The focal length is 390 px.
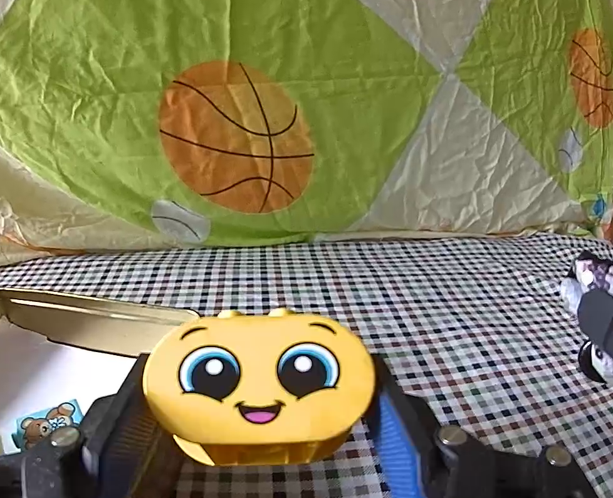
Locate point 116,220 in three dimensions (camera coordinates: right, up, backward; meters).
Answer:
(-0.207, 0.033, -0.383)

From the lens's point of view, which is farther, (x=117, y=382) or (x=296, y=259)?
(x=296, y=259)

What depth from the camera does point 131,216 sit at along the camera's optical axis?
38.5cm

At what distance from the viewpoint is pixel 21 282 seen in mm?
336

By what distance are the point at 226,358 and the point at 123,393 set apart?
29 mm

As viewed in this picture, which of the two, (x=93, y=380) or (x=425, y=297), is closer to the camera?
(x=93, y=380)

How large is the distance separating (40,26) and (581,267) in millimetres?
450

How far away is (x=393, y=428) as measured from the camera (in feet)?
0.274

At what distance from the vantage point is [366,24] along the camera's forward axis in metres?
0.346

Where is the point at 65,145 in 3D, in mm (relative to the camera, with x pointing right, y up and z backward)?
(-240, 109, -322)

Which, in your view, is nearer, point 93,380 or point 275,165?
point 93,380

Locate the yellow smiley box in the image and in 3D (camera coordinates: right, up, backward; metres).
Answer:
(259, 386), at (-0.011, -0.035, -0.093)

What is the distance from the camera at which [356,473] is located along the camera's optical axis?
174 millimetres

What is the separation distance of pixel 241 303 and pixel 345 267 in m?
0.124

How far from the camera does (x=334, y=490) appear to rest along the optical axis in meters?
0.164

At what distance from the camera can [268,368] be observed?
97 mm

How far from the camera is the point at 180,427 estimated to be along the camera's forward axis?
0.084 meters

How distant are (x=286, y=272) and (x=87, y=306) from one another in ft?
0.668
